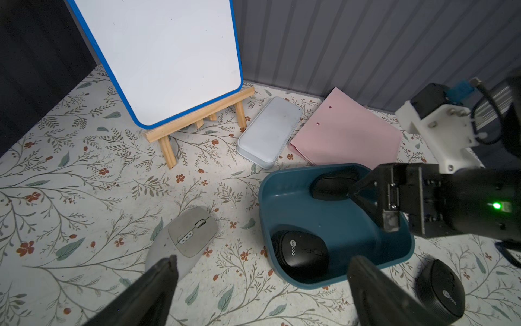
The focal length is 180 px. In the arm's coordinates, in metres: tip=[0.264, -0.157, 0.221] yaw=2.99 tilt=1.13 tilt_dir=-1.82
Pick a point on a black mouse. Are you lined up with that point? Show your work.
Black mouse: at (301, 249)
Where the gripper would land, going straight down: (231, 294)
Offset right in the picture ~ 0.099 m
Offset up in the picture ~ 0.053 m
Picture right, in the arm's axes = (cos(yaw), sin(yaw)) = (cos(2.99), sin(2.99)) = (-0.989, 0.151)
Picture up, in the arm's axes = (-sin(yaw), cos(yaw)) = (-0.151, -0.989)
Move = offset right * picture right + offset up * picture up = 0.099 * (-0.989, 0.151) + 0.053 * (-0.151, -0.989) = (-0.106, -0.037) m
Goal = tip + move = (0.264, -0.157) + (-0.106, -0.037) = (0.158, -0.194) m
Length of the move = sqrt((-0.106)**2 + (-0.037)**2) = 0.112 m
Lined up (within 0.02 m)? 0.112 >= 0.02, so no
